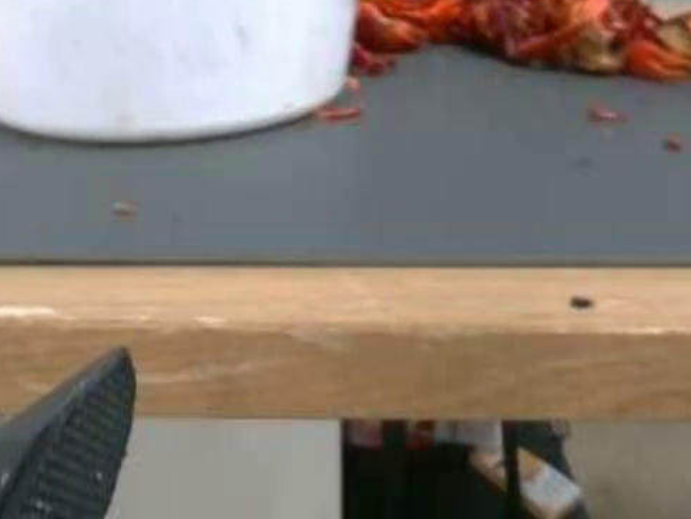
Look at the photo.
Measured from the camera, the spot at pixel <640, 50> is 0.416 m away.
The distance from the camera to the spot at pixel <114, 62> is 0.275 m.
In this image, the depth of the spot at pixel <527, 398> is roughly 0.181 m.
